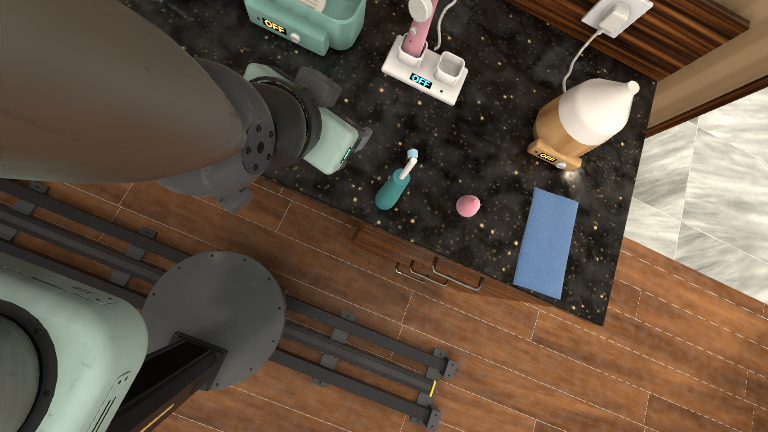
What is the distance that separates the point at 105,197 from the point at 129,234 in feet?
0.639

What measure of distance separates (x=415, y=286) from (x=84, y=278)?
1.217m

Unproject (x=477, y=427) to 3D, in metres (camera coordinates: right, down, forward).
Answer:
(0.382, 0.864, 1.233)

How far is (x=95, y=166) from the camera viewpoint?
0.101 meters

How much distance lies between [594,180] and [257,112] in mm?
690

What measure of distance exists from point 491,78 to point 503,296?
58.2cm

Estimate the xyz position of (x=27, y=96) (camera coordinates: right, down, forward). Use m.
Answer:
(-0.087, -0.029, 0.074)

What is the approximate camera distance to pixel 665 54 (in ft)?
2.127

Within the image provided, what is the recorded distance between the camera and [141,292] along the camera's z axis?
3.678ft

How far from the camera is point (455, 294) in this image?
131.6cm

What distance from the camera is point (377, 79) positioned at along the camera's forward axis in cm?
58.9

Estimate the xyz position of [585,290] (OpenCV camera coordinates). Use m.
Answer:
(0.389, 0.144, 0.583)

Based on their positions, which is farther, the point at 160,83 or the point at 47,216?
the point at 47,216

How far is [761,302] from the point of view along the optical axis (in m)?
1.577

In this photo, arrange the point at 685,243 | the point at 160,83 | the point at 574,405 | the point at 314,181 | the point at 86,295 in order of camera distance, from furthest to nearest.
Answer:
the point at 685,243, the point at 574,405, the point at 314,181, the point at 86,295, the point at 160,83

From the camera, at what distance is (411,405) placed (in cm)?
117.0

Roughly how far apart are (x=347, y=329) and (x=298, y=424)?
1.258ft

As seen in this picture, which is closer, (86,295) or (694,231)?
(86,295)

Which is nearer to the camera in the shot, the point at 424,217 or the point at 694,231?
the point at 424,217

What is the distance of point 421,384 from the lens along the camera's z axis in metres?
1.201

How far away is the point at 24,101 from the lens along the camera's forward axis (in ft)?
0.242

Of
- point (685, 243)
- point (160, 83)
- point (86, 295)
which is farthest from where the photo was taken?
point (685, 243)
